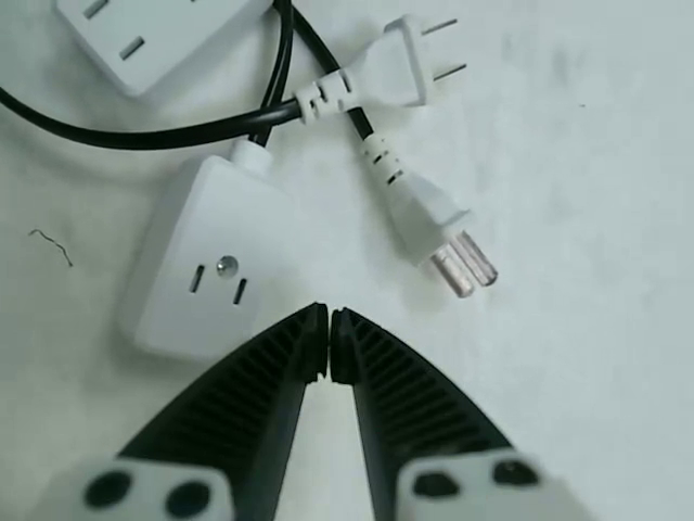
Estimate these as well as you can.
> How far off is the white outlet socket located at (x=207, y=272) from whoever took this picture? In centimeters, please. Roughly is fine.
12cm.
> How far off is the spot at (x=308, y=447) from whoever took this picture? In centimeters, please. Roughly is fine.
14cm.
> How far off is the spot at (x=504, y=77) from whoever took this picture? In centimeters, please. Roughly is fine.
15cm.
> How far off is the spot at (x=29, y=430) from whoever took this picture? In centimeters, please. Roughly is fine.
13cm.
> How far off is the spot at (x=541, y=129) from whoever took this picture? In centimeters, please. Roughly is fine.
15cm.
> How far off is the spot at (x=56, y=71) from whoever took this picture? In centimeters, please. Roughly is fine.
13cm.
